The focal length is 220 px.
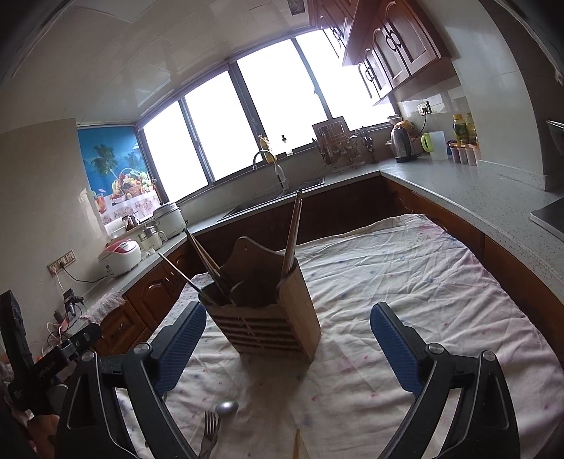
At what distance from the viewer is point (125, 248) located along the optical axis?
117.4 centimetres

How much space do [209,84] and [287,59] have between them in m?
0.847

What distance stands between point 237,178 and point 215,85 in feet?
3.562

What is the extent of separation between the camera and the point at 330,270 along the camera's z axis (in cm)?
49.6

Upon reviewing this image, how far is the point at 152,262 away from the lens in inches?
45.76

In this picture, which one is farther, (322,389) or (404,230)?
(404,230)

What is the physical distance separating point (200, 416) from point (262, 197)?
1690 mm

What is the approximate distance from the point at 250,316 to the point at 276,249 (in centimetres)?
120.7

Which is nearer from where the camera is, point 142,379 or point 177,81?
point 142,379

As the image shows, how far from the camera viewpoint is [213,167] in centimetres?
209.5

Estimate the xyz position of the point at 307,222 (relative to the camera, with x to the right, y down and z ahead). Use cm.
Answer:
(13.3, -12.0, 136.6)

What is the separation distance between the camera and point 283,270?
0.884 ft

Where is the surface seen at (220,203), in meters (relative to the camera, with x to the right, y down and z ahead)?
(-0.651, -0.381, 2.043)

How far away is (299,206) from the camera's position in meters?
0.249

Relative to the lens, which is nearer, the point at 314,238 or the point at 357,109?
the point at 314,238

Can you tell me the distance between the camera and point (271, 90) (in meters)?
1.701

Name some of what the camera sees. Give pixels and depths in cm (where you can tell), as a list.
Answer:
- spoon (226, 410): 23.2 cm
- fork (210, 429)

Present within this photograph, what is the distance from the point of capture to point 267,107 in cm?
177.4
